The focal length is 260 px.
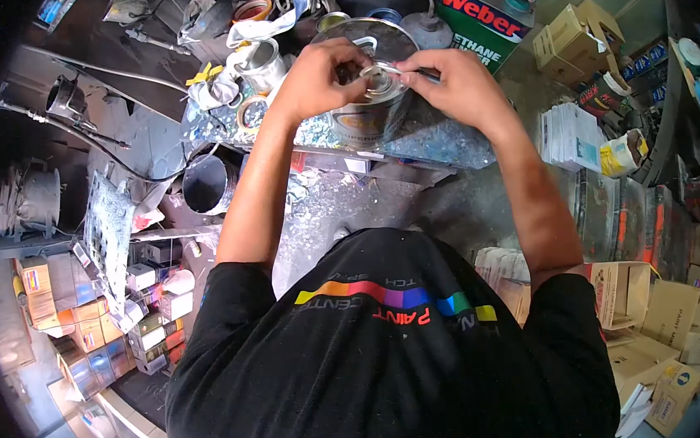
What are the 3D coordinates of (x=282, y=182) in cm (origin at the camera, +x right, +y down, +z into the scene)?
(-9.1, -4.9, 33.5)

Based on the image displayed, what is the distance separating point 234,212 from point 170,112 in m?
0.640

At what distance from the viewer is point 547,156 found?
3.988ft

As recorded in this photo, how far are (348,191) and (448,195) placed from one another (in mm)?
569

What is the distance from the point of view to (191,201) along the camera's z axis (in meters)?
1.105

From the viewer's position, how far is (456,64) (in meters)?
0.205

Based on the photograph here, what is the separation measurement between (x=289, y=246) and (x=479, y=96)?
136.6 centimetres

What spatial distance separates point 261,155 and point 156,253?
58.58 inches

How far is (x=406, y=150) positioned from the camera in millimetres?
499

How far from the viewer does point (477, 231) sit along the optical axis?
136.1 cm

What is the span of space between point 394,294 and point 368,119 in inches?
10.67

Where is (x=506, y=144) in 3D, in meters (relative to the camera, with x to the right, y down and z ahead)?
(0.158, -0.077, 0.216)

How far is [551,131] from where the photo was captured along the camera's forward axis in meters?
1.179

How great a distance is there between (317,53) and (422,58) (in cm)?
11.8

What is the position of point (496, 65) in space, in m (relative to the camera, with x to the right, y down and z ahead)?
(0.283, -0.307, 0.376)

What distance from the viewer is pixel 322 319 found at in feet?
0.731

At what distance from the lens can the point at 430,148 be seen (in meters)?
0.496

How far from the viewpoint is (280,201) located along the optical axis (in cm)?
34.7
